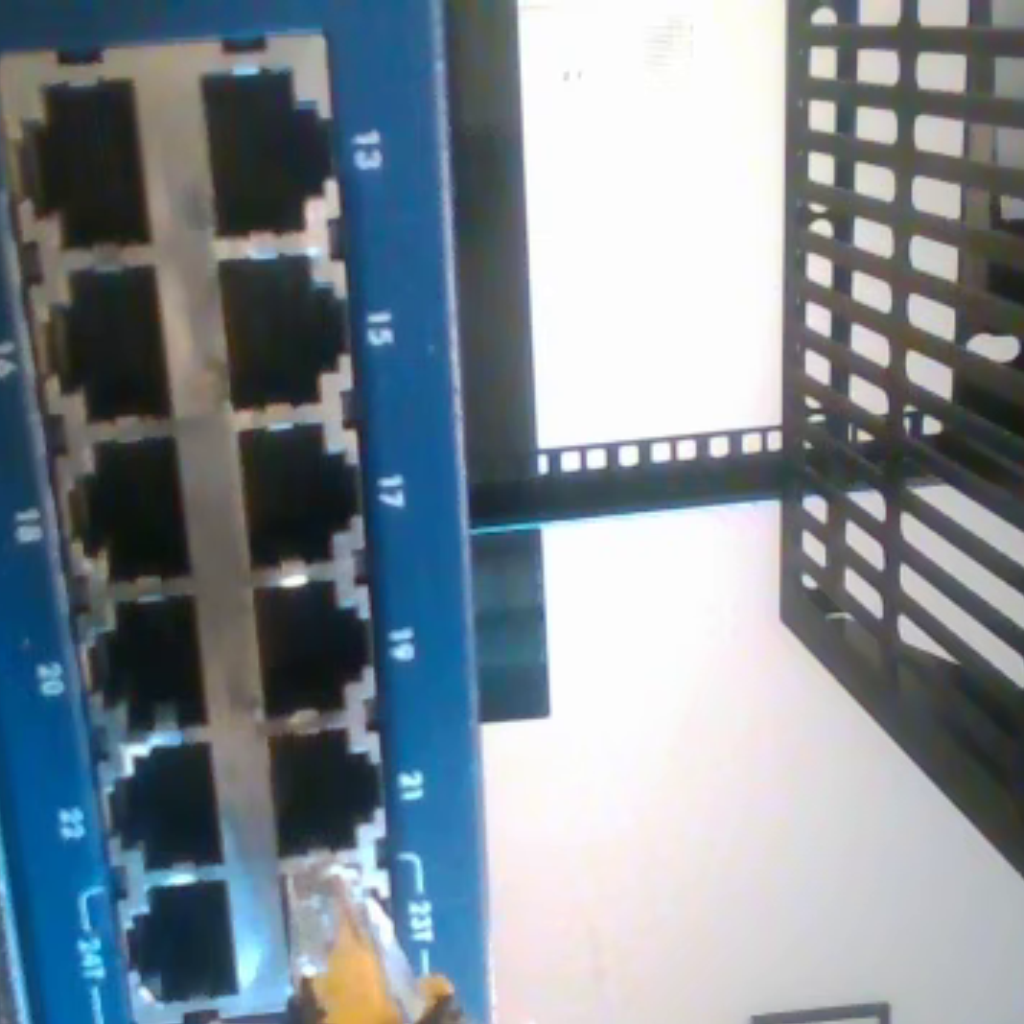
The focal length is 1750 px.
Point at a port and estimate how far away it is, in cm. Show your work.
Pixel: (300, 490)
Edges: (295, 426), (307, 558)
Span in pixels = √((307 − 295)² + (558 − 426)²) = 133 px
Real span ≈ 1.2 cm
Depth = focal length × real span ÷ span in pixels = 1750 × 1.2 ÷ 133 = 15.8 cm
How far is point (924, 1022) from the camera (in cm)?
371.0
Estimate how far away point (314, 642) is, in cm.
15.8
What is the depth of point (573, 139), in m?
2.568
